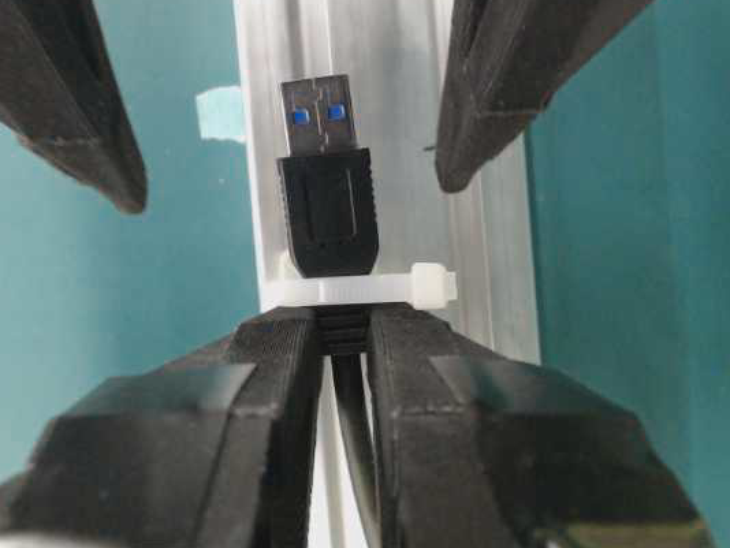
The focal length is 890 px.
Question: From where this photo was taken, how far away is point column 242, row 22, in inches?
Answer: approx. 7.9 in

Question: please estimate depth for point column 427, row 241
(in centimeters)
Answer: approx. 19.4 cm

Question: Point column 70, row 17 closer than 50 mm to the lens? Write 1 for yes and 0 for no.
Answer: 0

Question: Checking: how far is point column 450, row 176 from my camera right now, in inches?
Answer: approx. 4.9 in

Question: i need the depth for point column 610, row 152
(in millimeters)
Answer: approx. 221 mm

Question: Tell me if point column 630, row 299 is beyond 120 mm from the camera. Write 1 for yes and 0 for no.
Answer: 1

